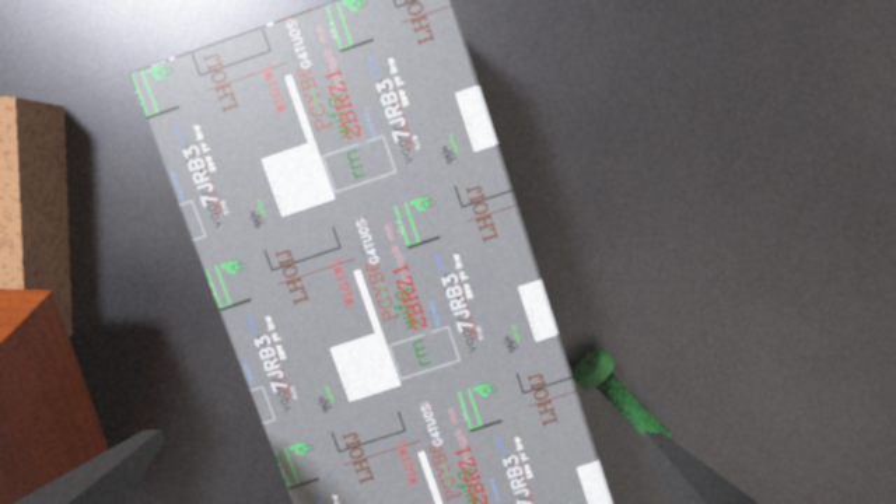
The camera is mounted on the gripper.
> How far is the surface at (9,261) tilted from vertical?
90 deg.
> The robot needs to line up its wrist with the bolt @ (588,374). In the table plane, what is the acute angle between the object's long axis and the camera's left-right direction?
46 deg.
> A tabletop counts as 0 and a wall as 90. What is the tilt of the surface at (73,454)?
90 deg.
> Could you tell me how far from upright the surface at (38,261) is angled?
0 deg.
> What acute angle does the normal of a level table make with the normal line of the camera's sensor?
7 deg.
